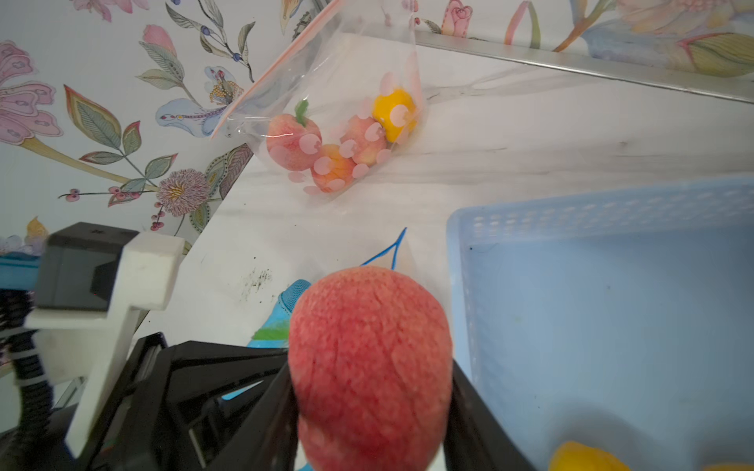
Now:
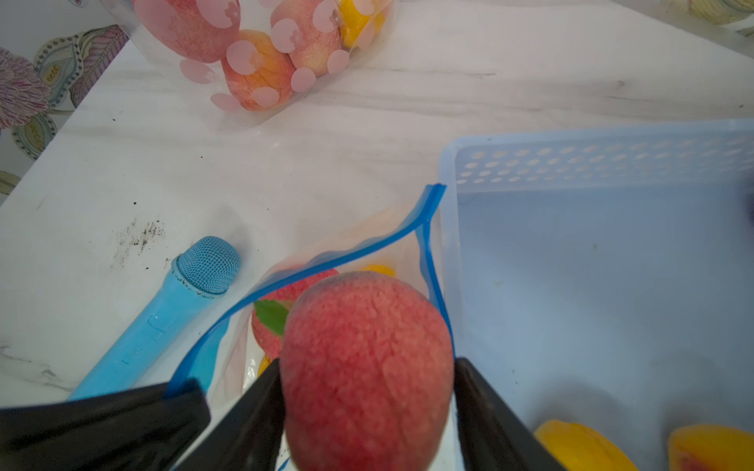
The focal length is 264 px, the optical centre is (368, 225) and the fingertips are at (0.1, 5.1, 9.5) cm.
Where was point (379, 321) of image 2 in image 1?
[383, 312]
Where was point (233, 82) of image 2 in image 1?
[317, 179]
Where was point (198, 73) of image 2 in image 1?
[297, 177]
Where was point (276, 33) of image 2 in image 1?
[343, 147]
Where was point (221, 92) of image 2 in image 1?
[309, 185]
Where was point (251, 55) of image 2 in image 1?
[328, 163]
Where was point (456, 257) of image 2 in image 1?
[460, 292]
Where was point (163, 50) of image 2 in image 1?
[280, 169]
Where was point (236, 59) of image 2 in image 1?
[319, 167]
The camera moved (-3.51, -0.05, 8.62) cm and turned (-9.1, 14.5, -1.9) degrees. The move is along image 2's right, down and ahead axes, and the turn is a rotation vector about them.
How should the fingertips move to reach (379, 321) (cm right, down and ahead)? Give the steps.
Match in image 1: (383, 312)
Lens distortion: small
Corrected for the turn = (383, 312) rotated by (9.1, -14.5, 1.9) degrees = (314, 268)
Disparity in x = 314 - 379 = -65 px
Pixels from centre = 314 - 368 = -54 px
Depth = (focal length × move right - pixels from centre × move ahead) / disparity = (264 × (-3.51) - (-54) × 8.62) / (-65) = (-926.64 - (-465.48)) / (-65) = -461.16 / (-65) = 7.1 cm
Right of the camera ≈ 0.3 cm
Down from the camera ≈ 2.4 cm
From the fingertips = (right, down, depth) - fingertips = (0.3, 2.4, 7.1) - (0.1, 5.1, 9.5) = (0.2, -2.7, -2.4) cm
Would the fingertips close on that exact spot? no
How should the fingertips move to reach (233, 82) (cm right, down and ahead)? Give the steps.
Match in image 1: (317, 179)
Lens distortion: small, but non-square pixels can throw off triangulation
Estimated depth ≈ 22.7 cm
Right of the camera ≈ -11.6 cm
Down from the camera ≈ -11.5 cm
From the fingertips = (right, down, depth) - fingertips = (-11.6, -11.5, 22.7) - (0.1, 5.1, 9.5) = (-11.7, -16.6, 13.2) cm
Would the fingertips close on that exact spot? no
